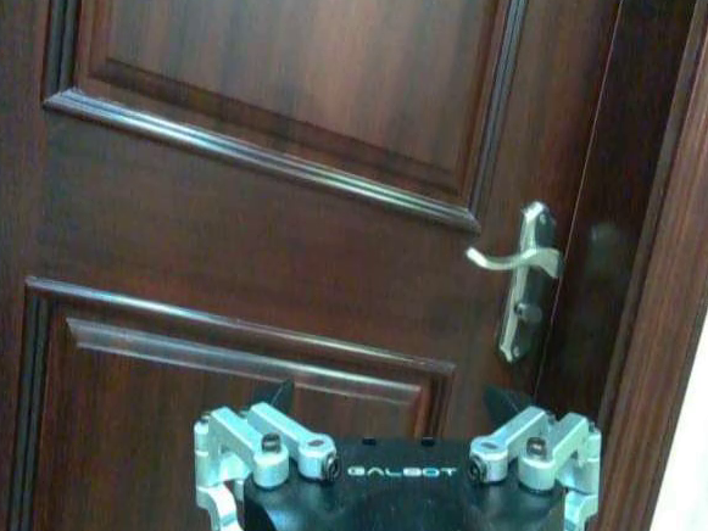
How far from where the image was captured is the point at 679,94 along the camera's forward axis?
0.369 metres

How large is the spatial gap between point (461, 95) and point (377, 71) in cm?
9.7

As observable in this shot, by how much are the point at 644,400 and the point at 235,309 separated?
1.384 ft

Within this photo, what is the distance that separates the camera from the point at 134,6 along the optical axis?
0.376 metres

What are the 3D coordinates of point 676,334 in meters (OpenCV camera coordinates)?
(0.319, 0.051, 0.379)

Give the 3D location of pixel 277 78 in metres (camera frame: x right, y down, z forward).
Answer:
(-0.077, -0.142, 0.403)

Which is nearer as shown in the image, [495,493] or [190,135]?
[495,493]

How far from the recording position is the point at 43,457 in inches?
16.50

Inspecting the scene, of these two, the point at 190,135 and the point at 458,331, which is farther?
the point at 458,331

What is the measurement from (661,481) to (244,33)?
539 millimetres

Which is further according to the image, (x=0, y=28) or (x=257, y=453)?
(x=0, y=28)

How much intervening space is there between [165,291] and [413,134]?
288mm

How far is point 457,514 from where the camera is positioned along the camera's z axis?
0.115m

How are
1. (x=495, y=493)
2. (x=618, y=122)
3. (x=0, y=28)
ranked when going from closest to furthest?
(x=495, y=493), (x=0, y=28), (x=618, y=122)

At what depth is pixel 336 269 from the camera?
0.436m

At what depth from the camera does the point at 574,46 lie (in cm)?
44.4

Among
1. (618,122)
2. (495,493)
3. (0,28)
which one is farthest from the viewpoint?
(618,122)

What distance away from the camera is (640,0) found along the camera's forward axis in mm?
416

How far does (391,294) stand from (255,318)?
15.1 cm

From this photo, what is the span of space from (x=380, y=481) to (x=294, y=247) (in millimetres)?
308

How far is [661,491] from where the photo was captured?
431mm

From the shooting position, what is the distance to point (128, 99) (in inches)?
15.13

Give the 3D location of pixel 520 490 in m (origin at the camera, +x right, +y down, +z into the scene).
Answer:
(0.053, 0.054, 0.125)
